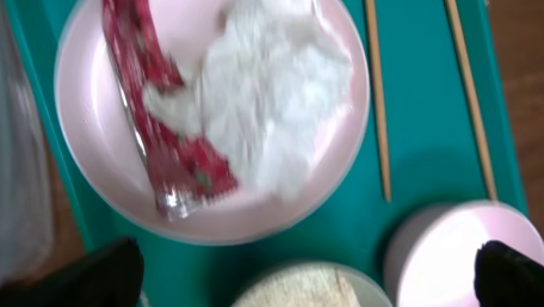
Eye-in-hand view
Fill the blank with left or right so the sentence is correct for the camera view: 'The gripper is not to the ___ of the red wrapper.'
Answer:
left
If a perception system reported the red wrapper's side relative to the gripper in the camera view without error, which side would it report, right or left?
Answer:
left
